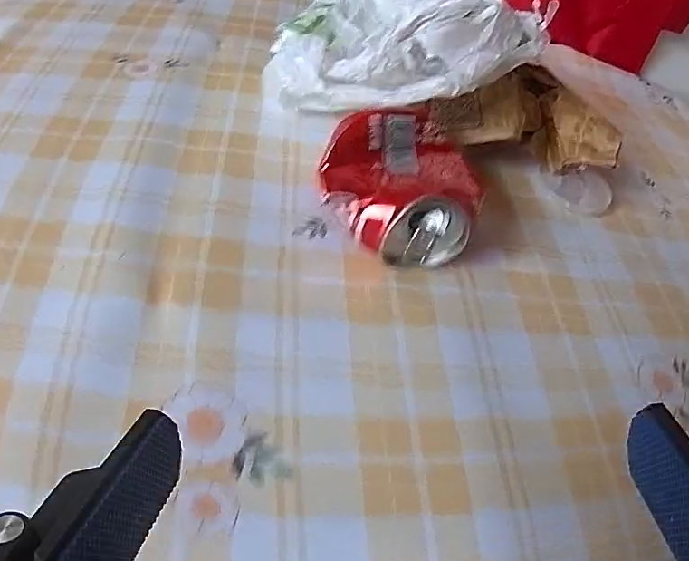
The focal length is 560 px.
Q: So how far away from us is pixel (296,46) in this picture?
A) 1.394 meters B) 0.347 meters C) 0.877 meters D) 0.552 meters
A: B) 0.347 meters
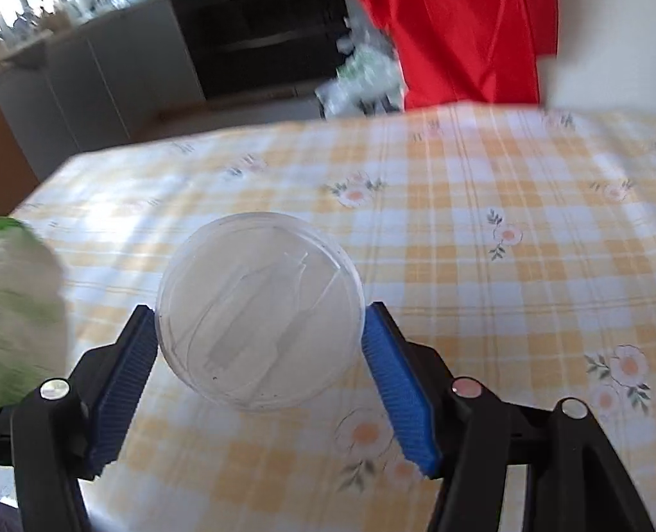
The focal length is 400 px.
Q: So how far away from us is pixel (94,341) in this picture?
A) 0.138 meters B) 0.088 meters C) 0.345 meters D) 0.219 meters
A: C) 0.345 meters
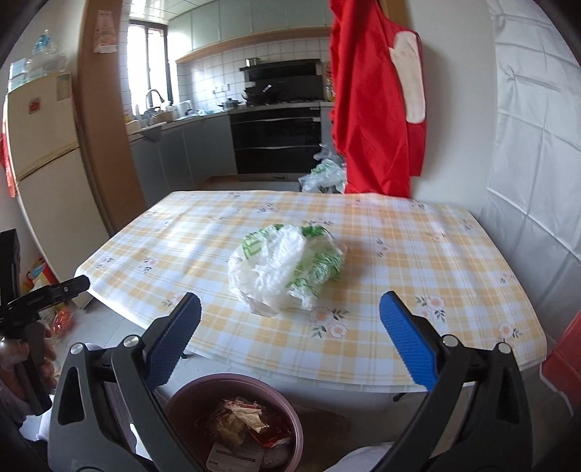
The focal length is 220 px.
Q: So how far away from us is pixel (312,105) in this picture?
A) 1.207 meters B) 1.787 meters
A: B) 1.787 meters
